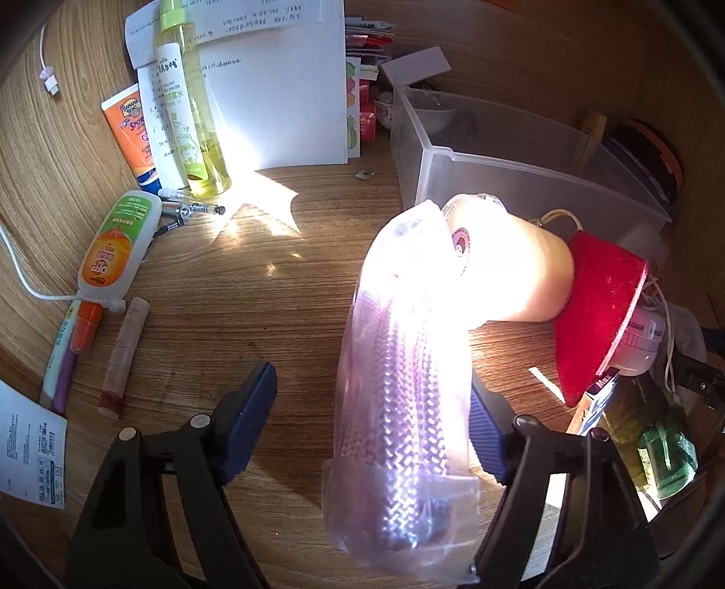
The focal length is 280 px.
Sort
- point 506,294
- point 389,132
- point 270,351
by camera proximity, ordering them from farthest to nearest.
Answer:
point 389,132
point 270,351
point 506,294

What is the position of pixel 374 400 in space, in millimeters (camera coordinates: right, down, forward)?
(3, 29, 72)

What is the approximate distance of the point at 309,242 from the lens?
0.186 m

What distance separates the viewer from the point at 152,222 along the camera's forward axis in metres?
0.179

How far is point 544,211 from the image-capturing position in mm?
135

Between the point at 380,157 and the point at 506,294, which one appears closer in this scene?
the point at 506,294

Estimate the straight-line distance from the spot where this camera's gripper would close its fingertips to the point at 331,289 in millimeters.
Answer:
52

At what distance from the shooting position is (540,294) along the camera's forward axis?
114 mm

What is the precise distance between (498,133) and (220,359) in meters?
0.315

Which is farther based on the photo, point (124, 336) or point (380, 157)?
point (380, 157)

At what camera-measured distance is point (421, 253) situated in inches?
3.53

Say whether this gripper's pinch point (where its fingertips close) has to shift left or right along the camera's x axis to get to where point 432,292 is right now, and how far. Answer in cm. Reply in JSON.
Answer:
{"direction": "right", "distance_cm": 2.2}

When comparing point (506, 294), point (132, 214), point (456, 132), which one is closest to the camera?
point (506, 294)

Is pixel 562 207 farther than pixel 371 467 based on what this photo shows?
Yes

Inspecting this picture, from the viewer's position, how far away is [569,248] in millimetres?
120

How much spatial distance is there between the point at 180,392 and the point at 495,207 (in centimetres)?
18.3

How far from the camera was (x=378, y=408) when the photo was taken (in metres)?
0.070

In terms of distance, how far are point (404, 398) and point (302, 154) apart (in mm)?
243

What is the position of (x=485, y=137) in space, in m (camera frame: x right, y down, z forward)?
(0.131, -0.165, 0.241)

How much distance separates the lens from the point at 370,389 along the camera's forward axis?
74 millimetres

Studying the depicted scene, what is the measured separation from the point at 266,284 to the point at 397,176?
151mm

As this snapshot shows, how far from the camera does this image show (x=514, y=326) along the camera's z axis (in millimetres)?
147

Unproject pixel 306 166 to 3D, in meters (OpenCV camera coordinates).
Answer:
(-0.055, -0.125, 0.250)

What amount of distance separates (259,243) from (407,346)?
0.481 ft

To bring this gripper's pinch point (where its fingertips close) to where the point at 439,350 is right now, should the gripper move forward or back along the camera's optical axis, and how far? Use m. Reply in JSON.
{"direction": "back", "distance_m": 0.051}

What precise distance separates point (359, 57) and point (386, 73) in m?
0.047

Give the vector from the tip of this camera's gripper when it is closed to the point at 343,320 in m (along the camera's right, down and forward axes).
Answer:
(-0.010, -0.020, 0.020)
